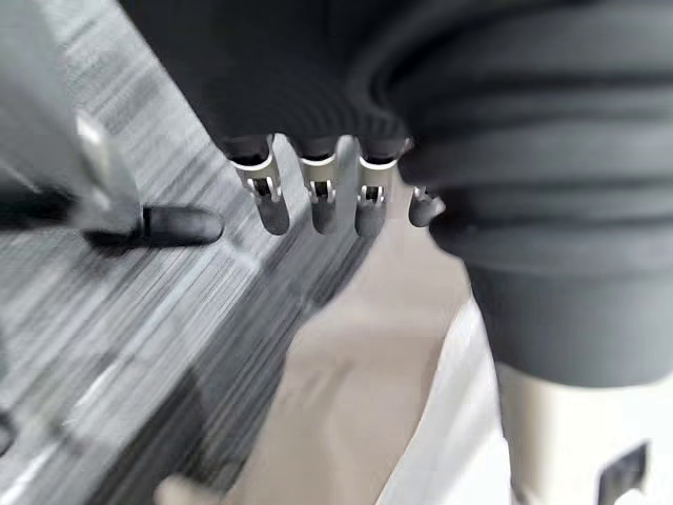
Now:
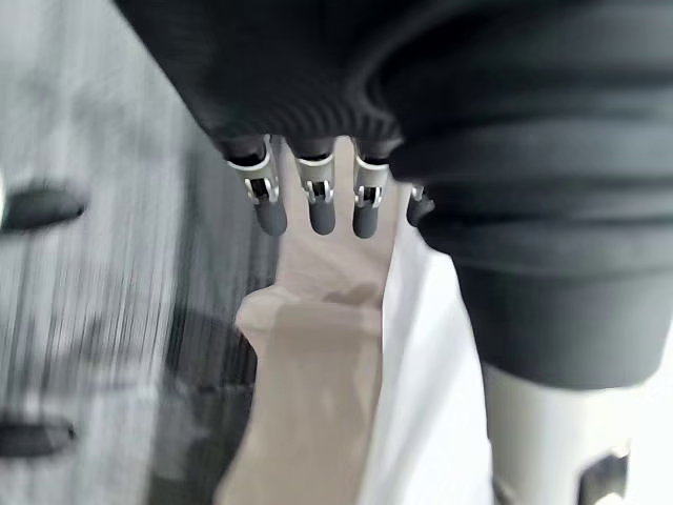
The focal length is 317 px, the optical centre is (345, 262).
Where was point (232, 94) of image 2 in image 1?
on the gripper
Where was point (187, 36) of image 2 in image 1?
on the gripper
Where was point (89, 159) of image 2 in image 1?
hidden
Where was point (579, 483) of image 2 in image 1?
on the gripper
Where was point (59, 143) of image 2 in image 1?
hidden
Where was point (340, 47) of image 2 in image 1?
on the gripper
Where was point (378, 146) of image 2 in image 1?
on the gripper
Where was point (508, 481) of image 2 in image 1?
on the gripper
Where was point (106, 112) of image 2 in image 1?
hidden
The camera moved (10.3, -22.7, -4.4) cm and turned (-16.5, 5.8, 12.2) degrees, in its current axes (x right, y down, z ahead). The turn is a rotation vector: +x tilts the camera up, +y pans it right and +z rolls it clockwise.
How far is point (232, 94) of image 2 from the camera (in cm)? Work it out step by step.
In image 1: it moves with the camera, so can't triangulate
Depth by eye ~ 7.5 cm
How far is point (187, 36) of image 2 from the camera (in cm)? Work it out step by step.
In image 1: it moves with the camera, so can't triangulate
Depth by eye ~ 6.2 cm
